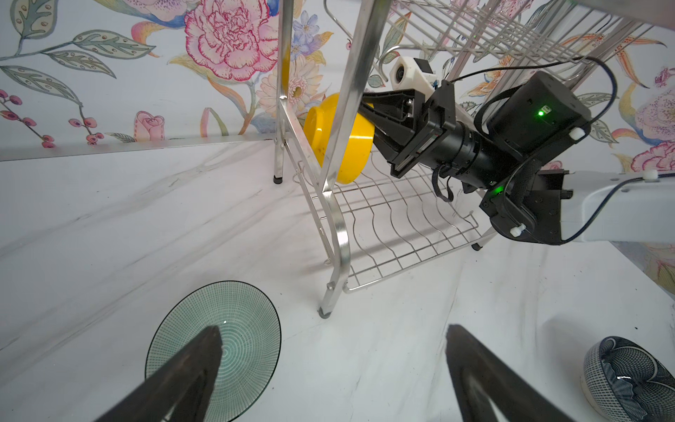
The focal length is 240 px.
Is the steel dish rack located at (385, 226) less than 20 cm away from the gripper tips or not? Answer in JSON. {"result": false}
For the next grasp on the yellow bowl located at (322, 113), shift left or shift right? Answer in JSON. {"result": "left"}
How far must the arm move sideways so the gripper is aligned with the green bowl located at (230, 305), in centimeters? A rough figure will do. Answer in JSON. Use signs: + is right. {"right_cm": -11}
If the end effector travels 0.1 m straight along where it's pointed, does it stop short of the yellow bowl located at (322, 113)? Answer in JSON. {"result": true}
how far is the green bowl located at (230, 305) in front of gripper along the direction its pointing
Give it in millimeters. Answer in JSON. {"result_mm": 127}
